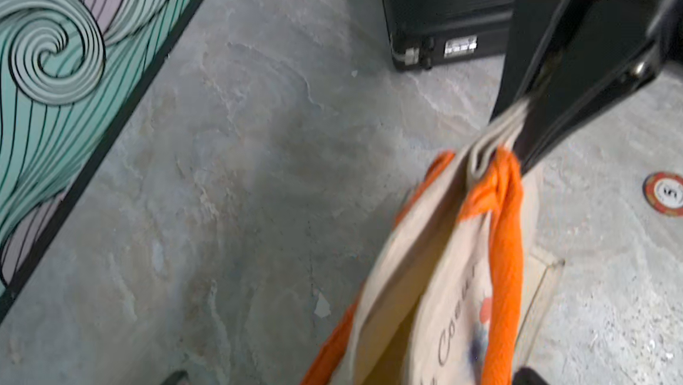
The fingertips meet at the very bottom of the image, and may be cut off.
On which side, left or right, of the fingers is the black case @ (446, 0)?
right
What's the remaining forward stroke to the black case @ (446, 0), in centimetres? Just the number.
36.9
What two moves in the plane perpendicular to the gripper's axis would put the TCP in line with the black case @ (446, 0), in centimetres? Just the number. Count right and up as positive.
9.8, 3.6
